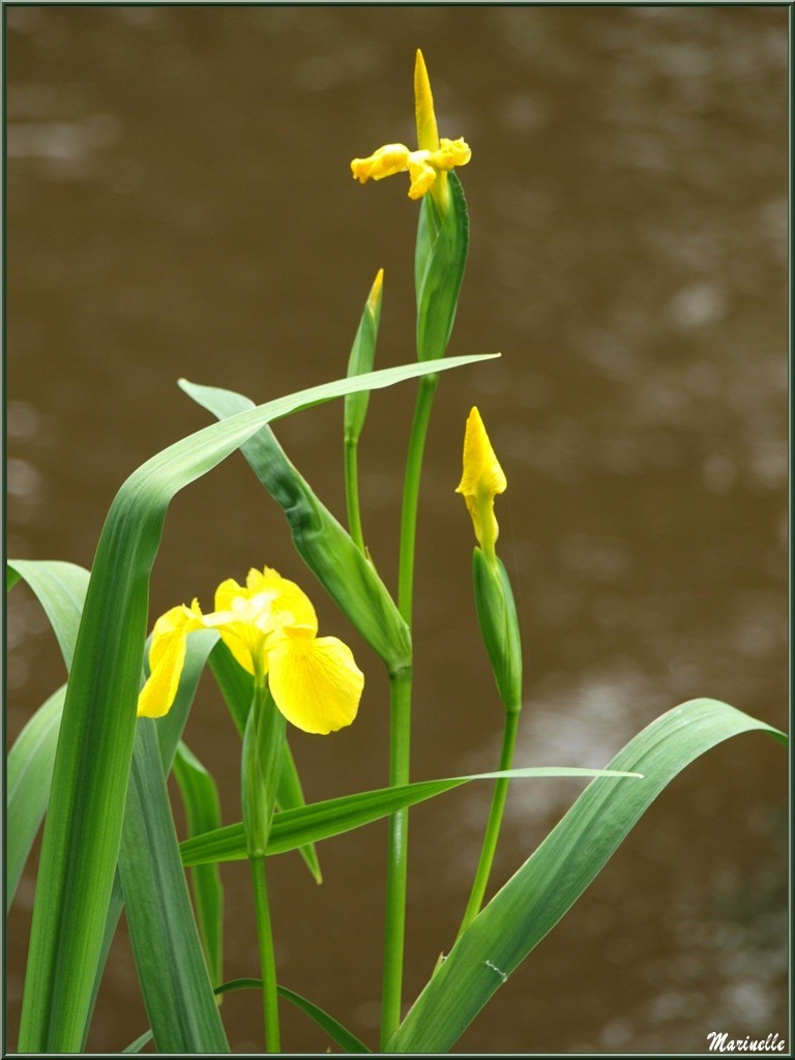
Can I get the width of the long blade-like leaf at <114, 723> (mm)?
Around 22 millimetres

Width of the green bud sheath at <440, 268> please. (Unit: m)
Around 0.018 metres

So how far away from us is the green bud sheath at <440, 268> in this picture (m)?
Around 0.664 metres

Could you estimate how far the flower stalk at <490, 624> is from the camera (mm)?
Around 656 millimetres

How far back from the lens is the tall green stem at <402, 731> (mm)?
Around 665 millimetres

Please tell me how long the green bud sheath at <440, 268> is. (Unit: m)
Around 0.069 metres

